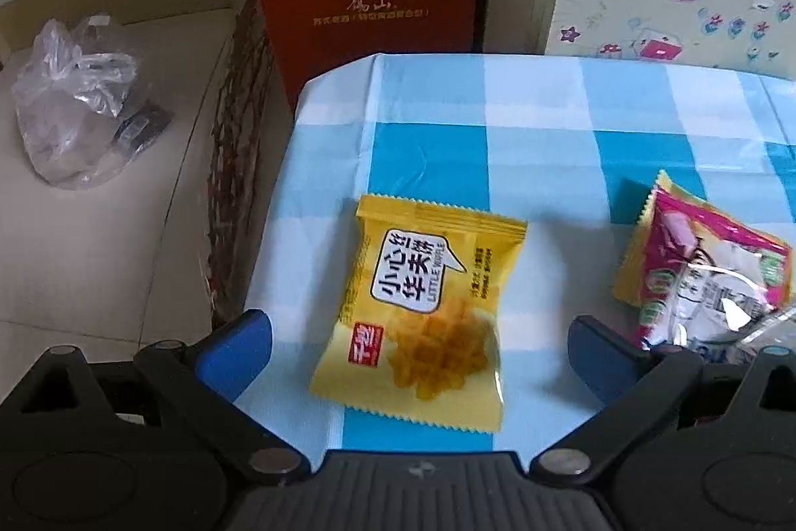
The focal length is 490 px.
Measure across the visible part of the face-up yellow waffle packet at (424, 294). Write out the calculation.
Real span ≈ 8.2 cm
Edges: (403, 418), (440, 205)
Span in the image = √((440 − 403)² + (418 − 205)²) = 216 px
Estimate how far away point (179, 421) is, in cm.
7.1
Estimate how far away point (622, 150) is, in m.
0.226
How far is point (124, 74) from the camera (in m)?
0.464
